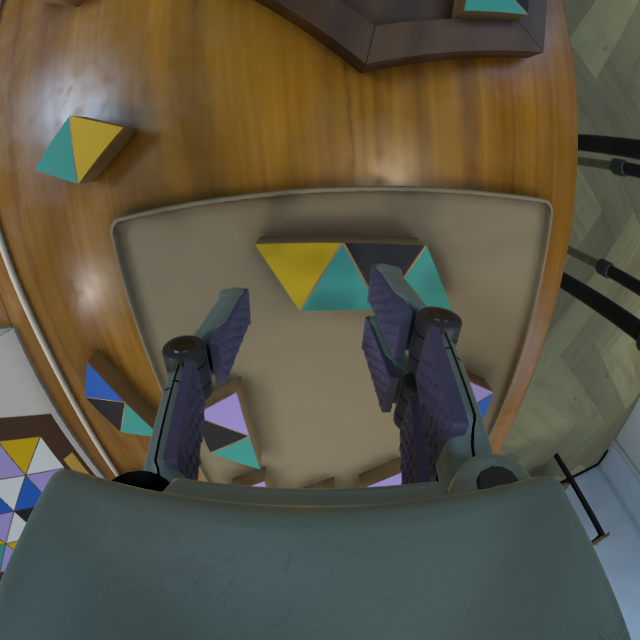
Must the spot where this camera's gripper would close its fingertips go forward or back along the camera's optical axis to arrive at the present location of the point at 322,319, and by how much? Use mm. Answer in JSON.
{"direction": "forward", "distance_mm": 84}

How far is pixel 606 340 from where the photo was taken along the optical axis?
3.906 ft

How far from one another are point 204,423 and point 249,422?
3.8 centimetres

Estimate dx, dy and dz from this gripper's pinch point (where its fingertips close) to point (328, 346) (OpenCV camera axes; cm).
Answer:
(1.1, 1.7, 9.4)

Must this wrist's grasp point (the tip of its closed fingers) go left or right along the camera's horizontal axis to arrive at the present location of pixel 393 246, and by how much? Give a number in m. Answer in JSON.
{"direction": "right", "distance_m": 0.047}

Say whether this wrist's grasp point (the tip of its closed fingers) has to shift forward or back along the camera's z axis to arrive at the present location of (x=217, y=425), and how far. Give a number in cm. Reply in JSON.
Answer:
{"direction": "forward", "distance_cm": 10.4}

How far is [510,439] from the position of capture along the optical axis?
1483mm

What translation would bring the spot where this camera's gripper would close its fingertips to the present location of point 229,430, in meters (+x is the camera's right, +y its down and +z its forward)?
(-0.069, 0.089, 0.106)

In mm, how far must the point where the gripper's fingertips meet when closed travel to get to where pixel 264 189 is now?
97

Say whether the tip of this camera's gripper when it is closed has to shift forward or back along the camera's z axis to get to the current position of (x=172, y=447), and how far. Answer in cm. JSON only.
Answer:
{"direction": "back", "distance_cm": 7.1}

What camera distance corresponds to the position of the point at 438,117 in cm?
15.5

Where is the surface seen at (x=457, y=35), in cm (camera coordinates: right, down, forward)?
(7.9, -16.3, 11.2)

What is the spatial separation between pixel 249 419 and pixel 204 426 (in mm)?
39

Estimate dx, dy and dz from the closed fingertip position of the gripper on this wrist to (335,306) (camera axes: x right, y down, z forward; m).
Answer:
(0.015, -0.010, 0.057)

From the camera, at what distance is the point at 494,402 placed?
26.4cm

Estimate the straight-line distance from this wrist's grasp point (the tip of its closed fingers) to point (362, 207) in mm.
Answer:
91

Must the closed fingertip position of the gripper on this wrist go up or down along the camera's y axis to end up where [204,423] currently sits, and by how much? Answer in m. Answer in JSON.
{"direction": "down", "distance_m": 0.083}

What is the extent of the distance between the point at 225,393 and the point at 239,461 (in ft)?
0.261

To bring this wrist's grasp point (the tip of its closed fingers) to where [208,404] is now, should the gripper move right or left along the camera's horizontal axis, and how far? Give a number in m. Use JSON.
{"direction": "left", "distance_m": 0.083}

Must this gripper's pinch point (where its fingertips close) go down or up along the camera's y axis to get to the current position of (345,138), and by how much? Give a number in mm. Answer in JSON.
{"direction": "up", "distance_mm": 109}
